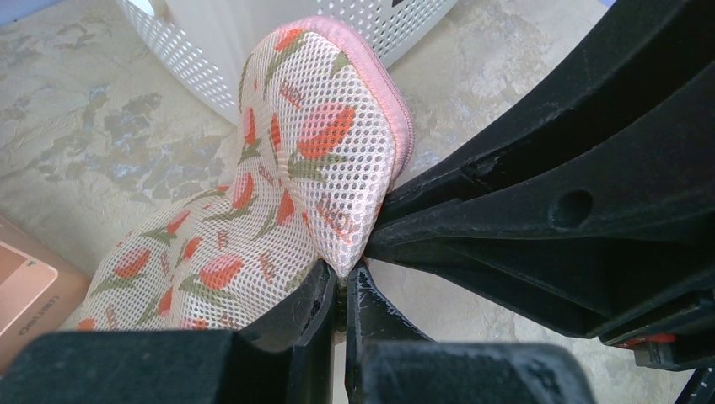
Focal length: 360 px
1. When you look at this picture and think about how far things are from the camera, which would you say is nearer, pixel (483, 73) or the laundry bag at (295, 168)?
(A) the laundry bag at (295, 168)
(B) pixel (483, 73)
A
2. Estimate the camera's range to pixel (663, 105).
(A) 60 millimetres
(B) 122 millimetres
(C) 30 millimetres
A
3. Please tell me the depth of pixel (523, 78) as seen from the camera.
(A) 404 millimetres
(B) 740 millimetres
A
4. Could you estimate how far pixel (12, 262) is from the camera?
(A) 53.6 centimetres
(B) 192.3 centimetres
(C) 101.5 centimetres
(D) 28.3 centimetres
D
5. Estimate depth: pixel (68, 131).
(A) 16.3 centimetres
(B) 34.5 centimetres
B
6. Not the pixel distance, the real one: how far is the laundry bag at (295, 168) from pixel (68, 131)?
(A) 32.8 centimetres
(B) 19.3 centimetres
A
